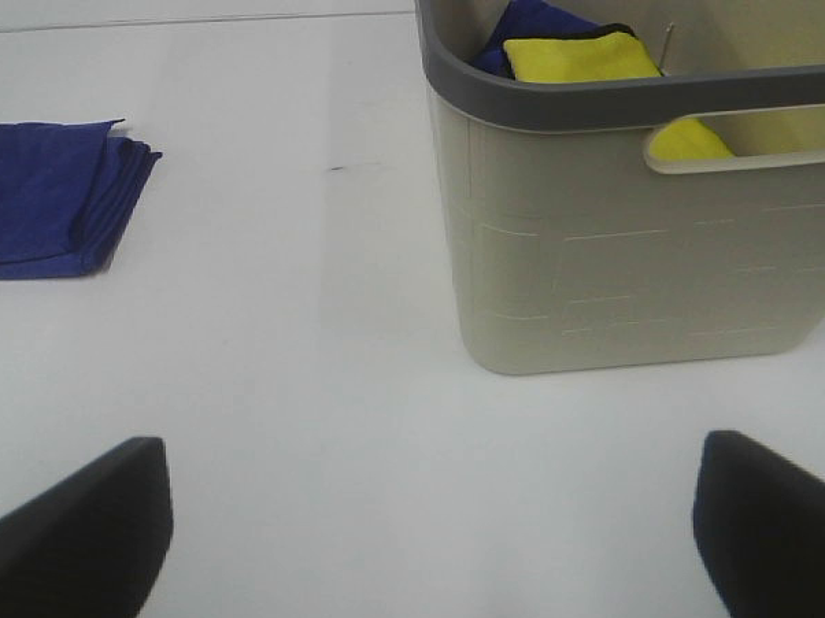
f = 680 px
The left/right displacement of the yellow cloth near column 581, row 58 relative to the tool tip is 11.6 cm to the right.
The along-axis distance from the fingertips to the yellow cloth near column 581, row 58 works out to 41.9 cm.
